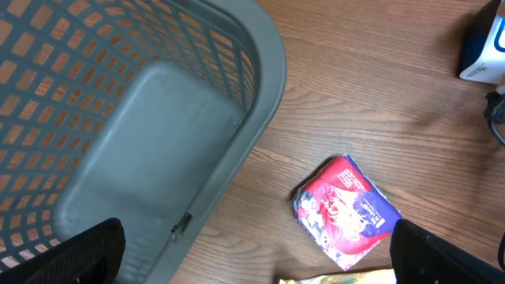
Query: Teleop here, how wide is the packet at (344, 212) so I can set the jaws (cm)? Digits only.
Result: 12.3
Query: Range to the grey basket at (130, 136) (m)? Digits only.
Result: 0.456
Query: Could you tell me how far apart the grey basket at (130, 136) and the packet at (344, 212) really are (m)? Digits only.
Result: 0.379
